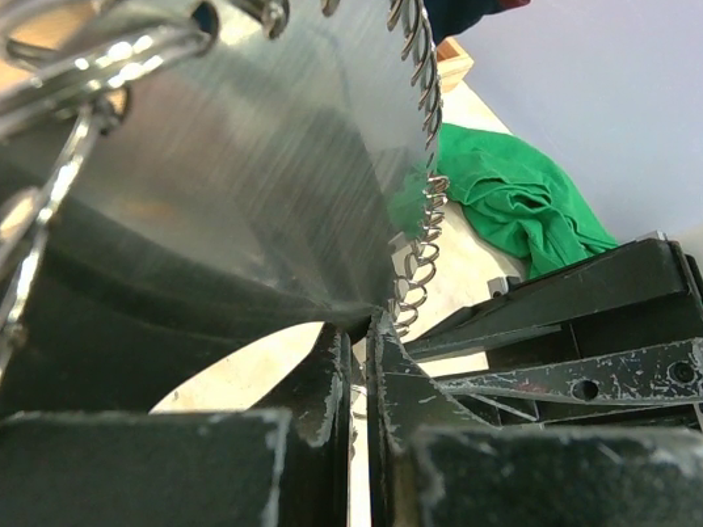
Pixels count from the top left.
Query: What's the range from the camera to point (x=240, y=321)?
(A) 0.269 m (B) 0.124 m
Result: B
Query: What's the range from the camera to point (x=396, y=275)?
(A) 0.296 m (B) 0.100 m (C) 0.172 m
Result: C
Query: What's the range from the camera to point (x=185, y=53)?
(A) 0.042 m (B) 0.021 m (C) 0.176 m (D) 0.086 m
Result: D
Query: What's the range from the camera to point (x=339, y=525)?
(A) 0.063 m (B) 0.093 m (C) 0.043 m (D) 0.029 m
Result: A
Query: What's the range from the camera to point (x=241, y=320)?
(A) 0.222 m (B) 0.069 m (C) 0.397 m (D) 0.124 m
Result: D
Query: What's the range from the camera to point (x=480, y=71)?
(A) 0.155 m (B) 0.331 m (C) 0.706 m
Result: C
